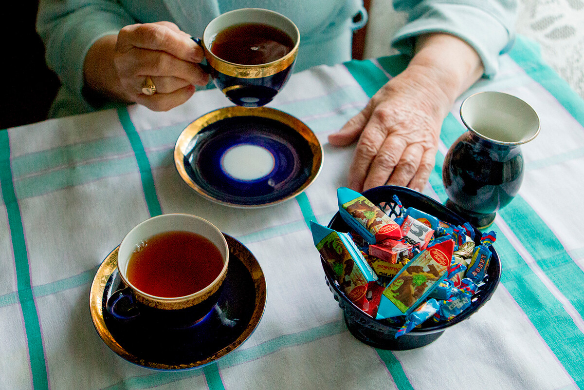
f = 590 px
Operator: To grasp the teacup with dark tea at pixel x=170, y=271, what opening width is needed?
Robot: approximately 9.0 centimetres
Operator: How wide does the hand have to open to take the dark ceramic vase?
Robot: approximately 6.5 centimetres
Operator: Give me the range from the camera to the dark ceramic vase.
Robot: approximately 50.8 centimetres
